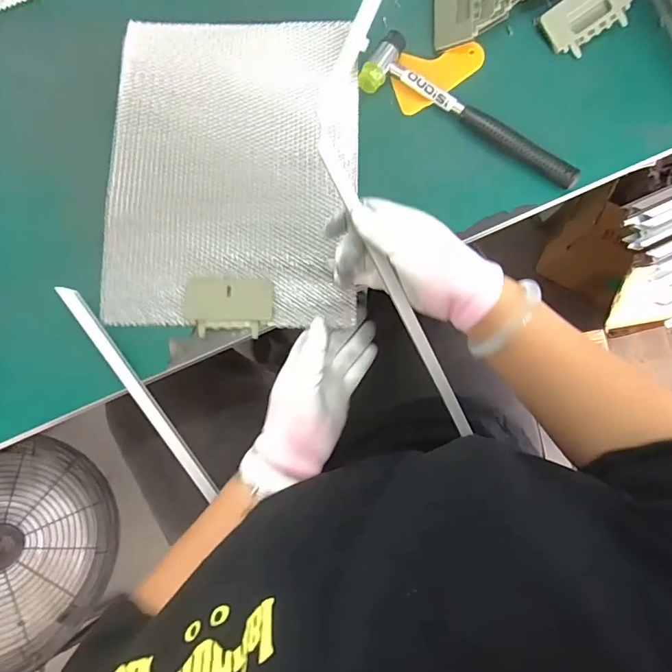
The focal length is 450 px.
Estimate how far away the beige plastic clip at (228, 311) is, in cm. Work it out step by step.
Endpoints: (182, 307), (274, 308)
Real span ~ 9.0 cm
Apparent span = sqrt((274 - 182)**2 + (308 - 307)**2) = 92 px
Depth = focal length * real span / apparent span = 450 * 9.0 / 92 = 44.0 cm
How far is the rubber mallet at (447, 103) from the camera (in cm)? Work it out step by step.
Endpoints: (380, 41), (571, 189)
Real span ~ 24.5 cm
Apparent span = sqrt((571 - 380)**2 + (189 - 41)**2) = 242 px
Depth = focal length * real span / apparent span = 450 * 24.5 / 242 = 45.6 cm
